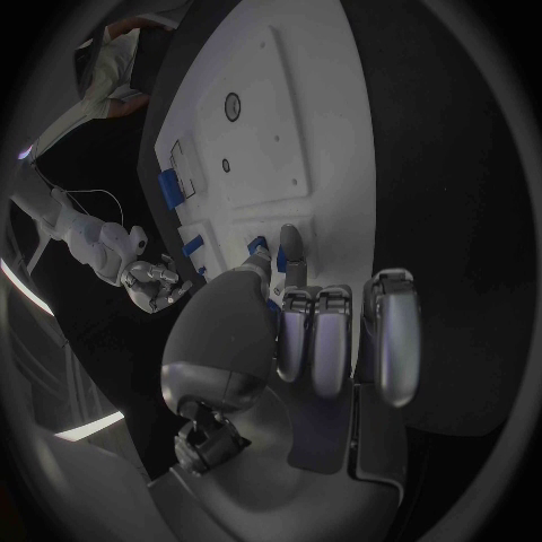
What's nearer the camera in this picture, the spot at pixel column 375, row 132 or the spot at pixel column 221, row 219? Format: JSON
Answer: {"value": "spot at pixel column 375, row 132"}
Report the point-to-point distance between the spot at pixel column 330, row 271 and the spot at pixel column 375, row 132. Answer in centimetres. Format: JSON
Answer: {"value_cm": 10.4}
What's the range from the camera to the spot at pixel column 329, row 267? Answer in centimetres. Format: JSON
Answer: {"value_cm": 14.3}
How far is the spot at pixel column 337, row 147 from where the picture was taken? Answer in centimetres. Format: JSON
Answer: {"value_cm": 8.8}
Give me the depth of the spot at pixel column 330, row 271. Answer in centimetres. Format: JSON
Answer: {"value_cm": 14.4}
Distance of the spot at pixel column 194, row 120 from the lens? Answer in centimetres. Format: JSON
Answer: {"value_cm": 14.7}
